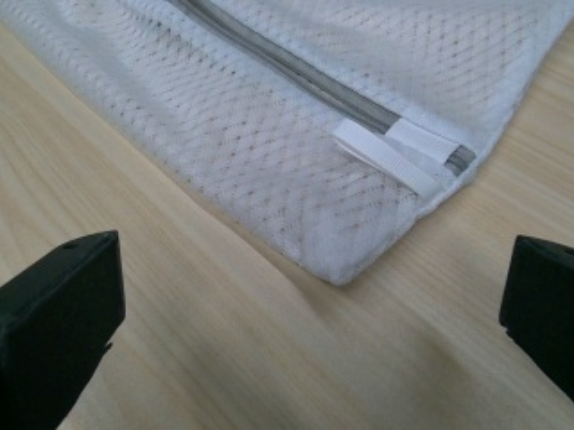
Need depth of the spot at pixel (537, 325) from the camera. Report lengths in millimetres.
79 mm
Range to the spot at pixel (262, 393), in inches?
4.1 in
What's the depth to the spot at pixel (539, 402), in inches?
4.1 in
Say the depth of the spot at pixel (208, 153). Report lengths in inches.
5.8 in
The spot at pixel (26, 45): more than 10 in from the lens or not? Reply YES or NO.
NO
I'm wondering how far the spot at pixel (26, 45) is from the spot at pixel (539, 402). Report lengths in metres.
0.247 m
